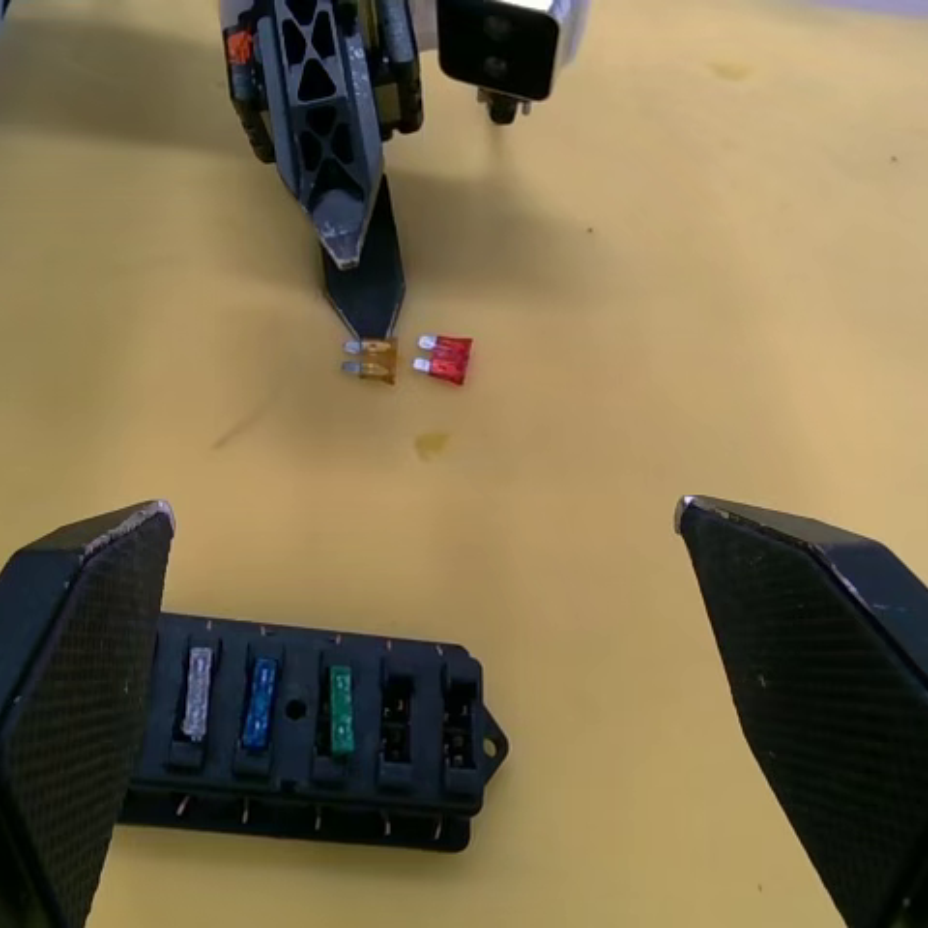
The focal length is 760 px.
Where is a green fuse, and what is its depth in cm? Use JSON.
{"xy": [341, 675], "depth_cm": 17.5}
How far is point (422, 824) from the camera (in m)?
0.183
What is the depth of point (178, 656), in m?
0.176
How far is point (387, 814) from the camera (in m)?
0.177
